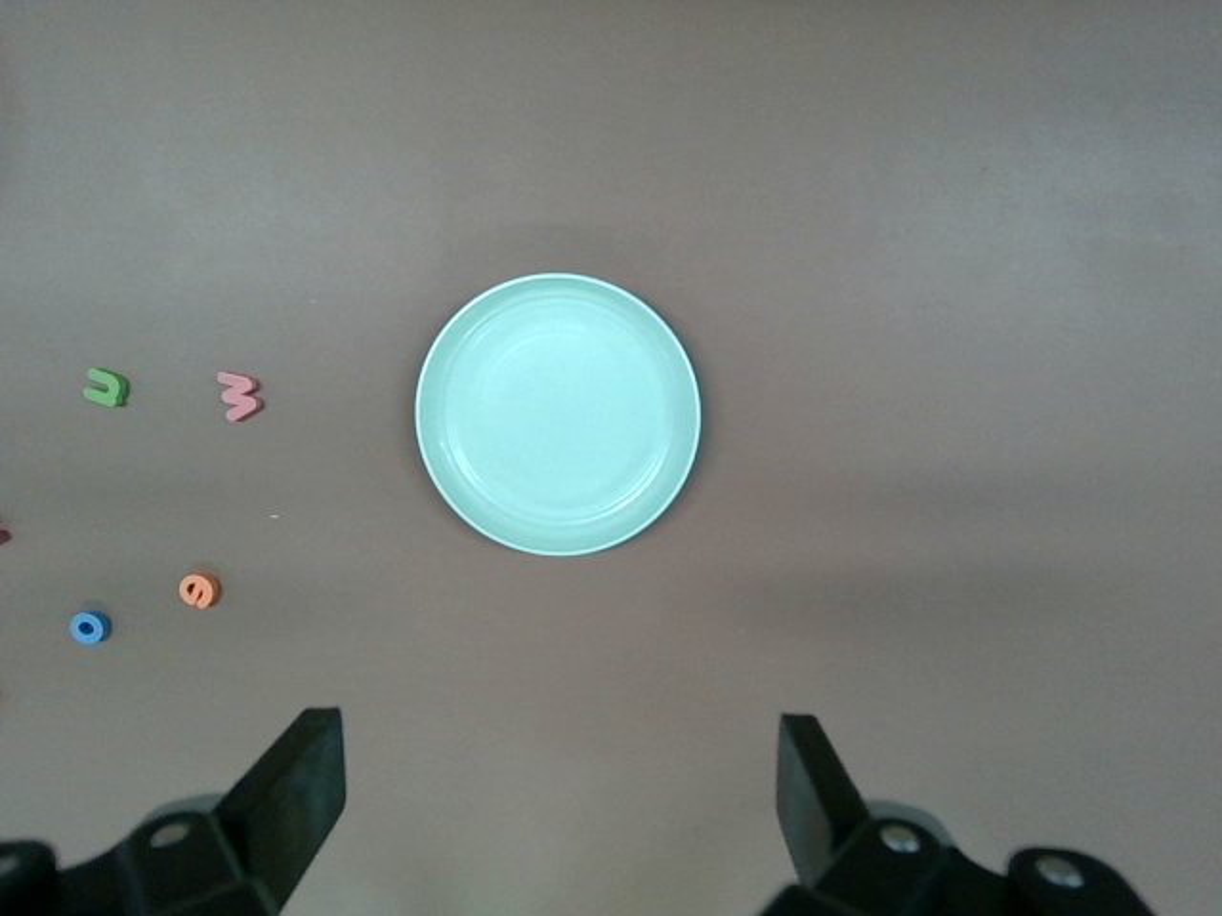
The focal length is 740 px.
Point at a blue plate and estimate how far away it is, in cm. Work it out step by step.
Location: (558, 395)
Endpoints: (417, 414), (699, 414)
Size in pixels = 699 - 417 = 282 px
True size: about 19.7 cm
Distance = focal length * true size / size in pixels = 740 * 19.7 / 282 = 51.7 cm
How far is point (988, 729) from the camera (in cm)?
58.3
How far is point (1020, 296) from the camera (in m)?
0.52
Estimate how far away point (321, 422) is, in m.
0.54
